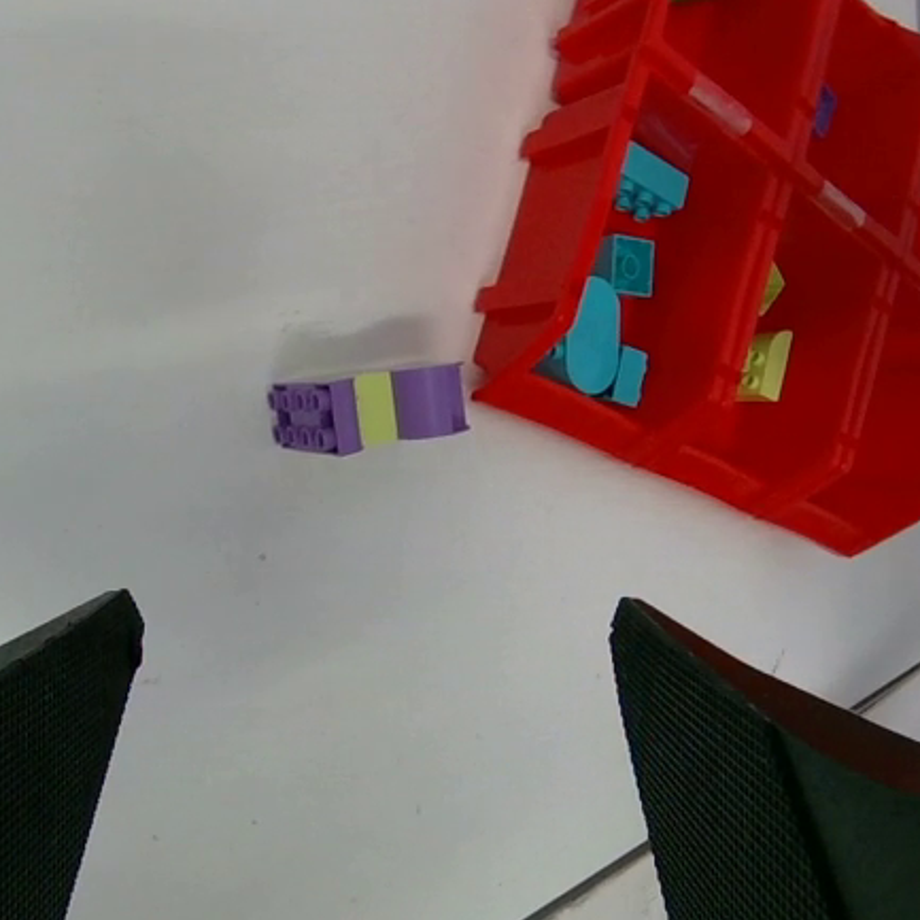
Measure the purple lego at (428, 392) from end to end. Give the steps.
True size ≈ 3.1 cm
Edges: (425, 366), (433, 436)
Apparent size = sqrt((433 - 425)^2 + (436 - 366)^2) = 70 px
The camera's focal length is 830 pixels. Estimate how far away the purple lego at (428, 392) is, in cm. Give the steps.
Depth = focal length * true size / apparent size = 830 * 3.1 / 70 = 36.8 cm
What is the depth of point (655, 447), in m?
0.472
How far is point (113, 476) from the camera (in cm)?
36.3
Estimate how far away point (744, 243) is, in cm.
44.8
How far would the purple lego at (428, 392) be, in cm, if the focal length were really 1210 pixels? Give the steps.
Depth = focal length * true size / apparent size = 1210 * 3.1 / 70 = 53.6 cm
